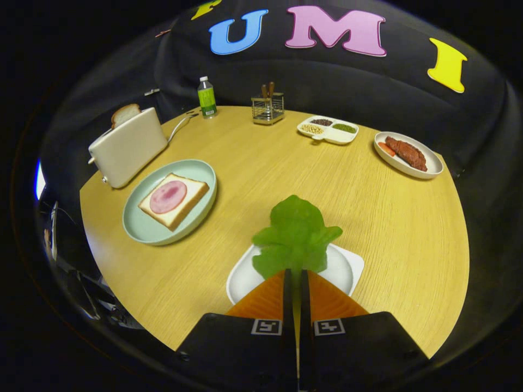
Camera distance of the white tray at pixel 242,280? Tell me briefly.
7.2 inches, roughly.
Between the surface at 253,297 and the green bottle at pixel 206,97, how far is it? Tell me briefly.
approx 28.7 inches
Give an estimate of the distance between the round wooden table at pixel 381,228 and the white tray at pixel 242,280. Answer in a sentence.
The distance is about 8.1 inches.
Roughly how far is the surface at 358,300 from the surface at 427,241 in the actual scene? Tell me briefly.
Around 6.2 inches, point to point.
The surface at 424,91 to the surface at 402,315, how far? Answer in a sentence.
It comes to 27.2 inches.
What's the camera's distance to the green bottle at pixel 206,97? Answer in a sentence.
Its depth is about 22.6 inches.
Depth comparison between the round wooden table at pixel 381,228 and the surface at 358,300: which is farther? Answer in a sentence.
The round wooden table at pixel 381,228 is farther.
how much farther is the surface at 424,91 compared to the surface at 253,297
Tell me briefly.
7.5 inches behind.
